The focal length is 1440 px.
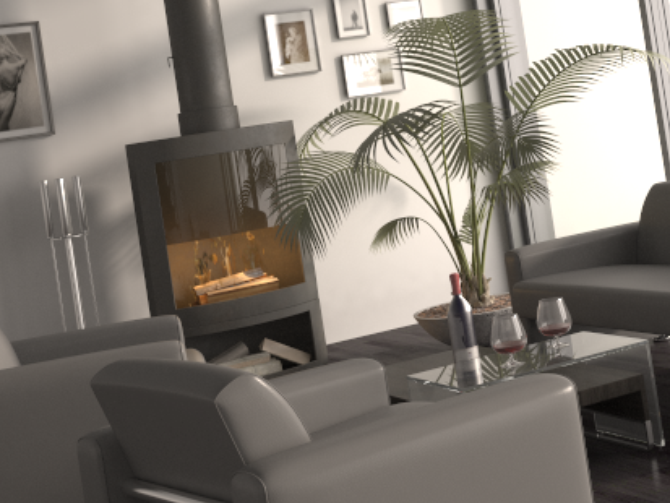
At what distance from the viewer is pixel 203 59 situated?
7.07 meters

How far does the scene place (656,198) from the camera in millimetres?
6219

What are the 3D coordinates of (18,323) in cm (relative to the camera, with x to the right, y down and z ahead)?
(-154, 34, 745)

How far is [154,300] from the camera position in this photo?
23.3 feet

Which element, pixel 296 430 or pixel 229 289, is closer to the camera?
pixel 296 430

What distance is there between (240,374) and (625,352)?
2.01 metres

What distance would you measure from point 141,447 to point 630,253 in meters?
3.33

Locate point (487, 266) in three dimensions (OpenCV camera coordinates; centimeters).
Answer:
(89, 9, 841)

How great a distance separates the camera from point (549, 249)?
6147 millimetres

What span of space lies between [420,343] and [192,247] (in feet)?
4.15

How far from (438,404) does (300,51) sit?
497 centimetres

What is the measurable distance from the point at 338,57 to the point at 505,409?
5044mm

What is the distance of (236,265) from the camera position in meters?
7.17

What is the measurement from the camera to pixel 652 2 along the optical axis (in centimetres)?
685

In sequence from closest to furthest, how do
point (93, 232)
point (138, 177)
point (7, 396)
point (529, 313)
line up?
point (7, 396) → point (529, 313) → point (138, 177) → point (93, 232)

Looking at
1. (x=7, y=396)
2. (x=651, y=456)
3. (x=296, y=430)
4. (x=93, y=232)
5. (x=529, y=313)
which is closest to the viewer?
(x=296, y=430)

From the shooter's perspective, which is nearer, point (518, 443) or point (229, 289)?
point (518, 443)

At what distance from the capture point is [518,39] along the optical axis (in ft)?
27.4

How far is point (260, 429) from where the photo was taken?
10.0 ft

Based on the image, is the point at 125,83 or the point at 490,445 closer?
the point at 490,445

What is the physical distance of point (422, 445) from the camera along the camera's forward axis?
3.08 m

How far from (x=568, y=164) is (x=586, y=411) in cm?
387

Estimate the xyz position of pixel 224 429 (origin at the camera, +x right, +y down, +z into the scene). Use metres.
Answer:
(-0.22, 0.35, 3.04)
